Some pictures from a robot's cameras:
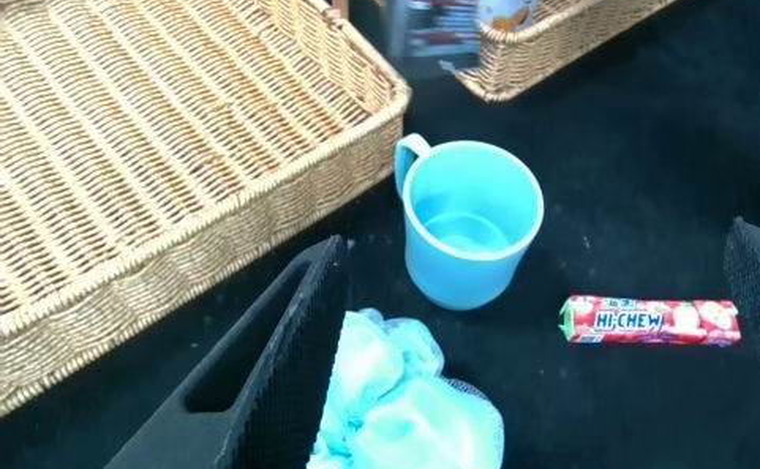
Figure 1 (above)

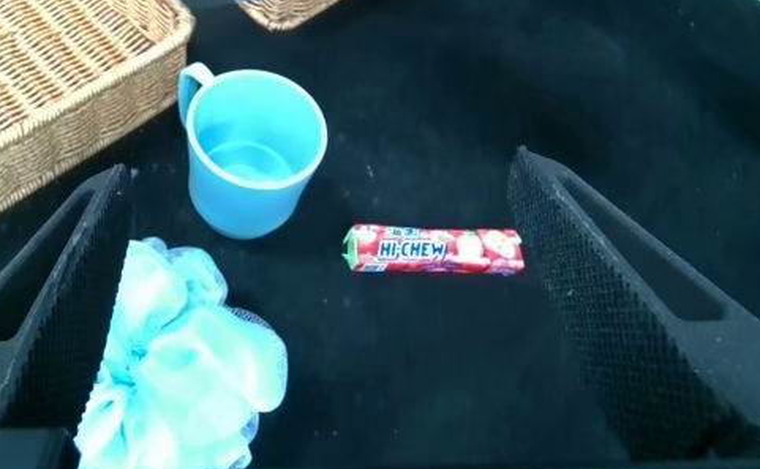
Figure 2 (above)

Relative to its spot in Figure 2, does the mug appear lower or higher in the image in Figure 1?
lower
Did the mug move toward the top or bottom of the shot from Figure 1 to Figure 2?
top
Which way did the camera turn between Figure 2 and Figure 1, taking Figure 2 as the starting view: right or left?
left
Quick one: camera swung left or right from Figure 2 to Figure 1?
left
